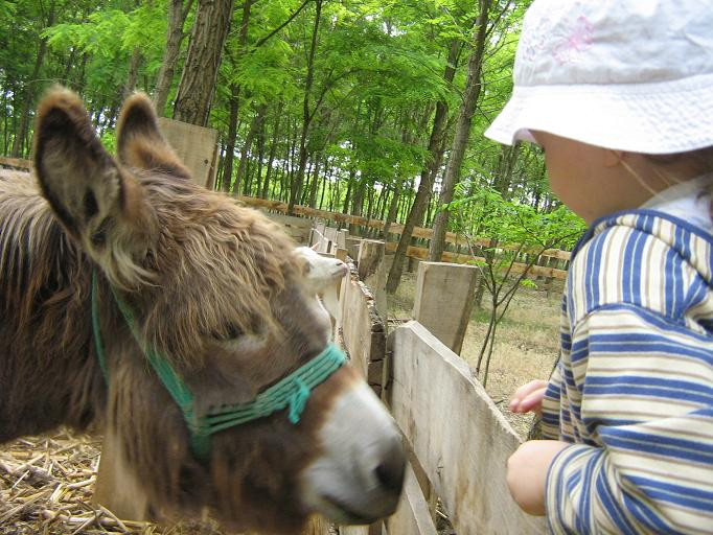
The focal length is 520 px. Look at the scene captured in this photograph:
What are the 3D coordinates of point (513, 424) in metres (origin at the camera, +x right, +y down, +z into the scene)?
(1.72, 1.72, 5.68)

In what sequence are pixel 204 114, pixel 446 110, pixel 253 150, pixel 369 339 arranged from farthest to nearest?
pixel 253 150 → pixel 446 110 → pixel 204 114 → pixel 369 339

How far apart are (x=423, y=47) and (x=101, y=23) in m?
6.54

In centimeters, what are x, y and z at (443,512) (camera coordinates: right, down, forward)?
(62, 173, 367)

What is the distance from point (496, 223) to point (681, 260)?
458cm

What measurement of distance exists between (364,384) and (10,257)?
1.16 metres

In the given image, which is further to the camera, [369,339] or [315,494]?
[369,339]

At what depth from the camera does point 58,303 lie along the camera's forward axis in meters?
1.56

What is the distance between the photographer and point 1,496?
2.83m

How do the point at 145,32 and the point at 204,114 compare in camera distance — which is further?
the point at 145,32

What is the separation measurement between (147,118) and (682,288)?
2.01 meters

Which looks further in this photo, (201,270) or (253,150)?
(253,150)

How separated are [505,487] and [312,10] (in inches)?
567

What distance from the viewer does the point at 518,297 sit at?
57.7 ft

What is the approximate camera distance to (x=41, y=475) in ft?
10.0

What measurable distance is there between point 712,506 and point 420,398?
137 cm

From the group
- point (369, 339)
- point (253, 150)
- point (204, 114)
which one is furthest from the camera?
point (253, 150)

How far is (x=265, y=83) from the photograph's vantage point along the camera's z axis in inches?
380

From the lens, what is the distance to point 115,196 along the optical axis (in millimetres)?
1391

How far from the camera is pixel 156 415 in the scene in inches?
60.4

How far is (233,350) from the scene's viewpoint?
150cm

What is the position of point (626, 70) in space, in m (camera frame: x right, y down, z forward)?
(0.49, -0.35, 0.94)

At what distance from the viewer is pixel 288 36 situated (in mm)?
13445
